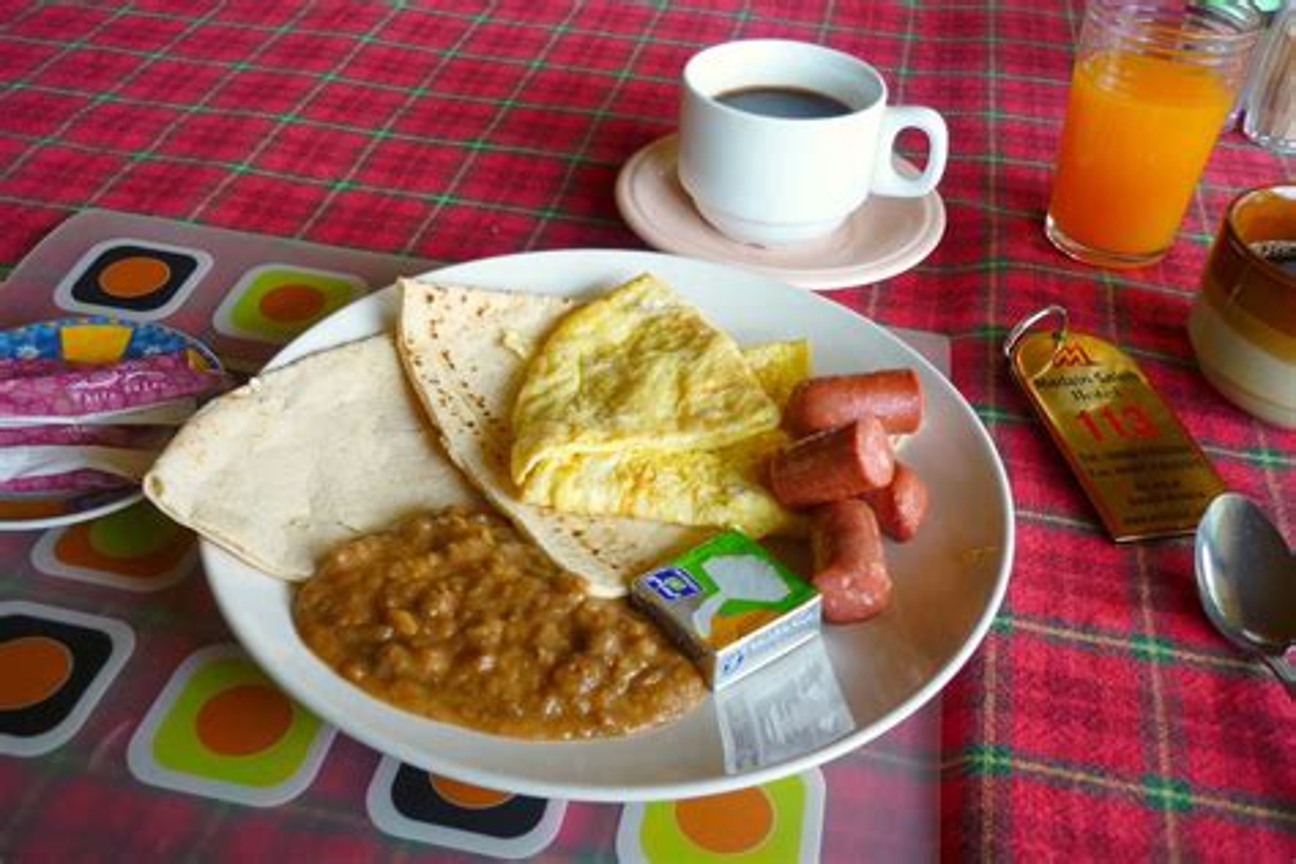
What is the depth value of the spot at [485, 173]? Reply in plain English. Maybe 0.775 m.
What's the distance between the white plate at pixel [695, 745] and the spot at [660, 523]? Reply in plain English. I'd say 0.103 m.
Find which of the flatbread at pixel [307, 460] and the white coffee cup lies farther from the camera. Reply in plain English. The white coffee cup, it's more distant.
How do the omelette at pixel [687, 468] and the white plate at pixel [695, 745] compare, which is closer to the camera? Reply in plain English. The white plate is the nearer one.
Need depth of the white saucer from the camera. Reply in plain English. That's 0.690 m.
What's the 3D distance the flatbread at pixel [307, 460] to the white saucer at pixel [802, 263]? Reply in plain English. That's roughly 0.231 m.
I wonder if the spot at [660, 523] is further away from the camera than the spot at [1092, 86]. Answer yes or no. no
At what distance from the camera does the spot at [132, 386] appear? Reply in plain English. I'd say 0.585 m.
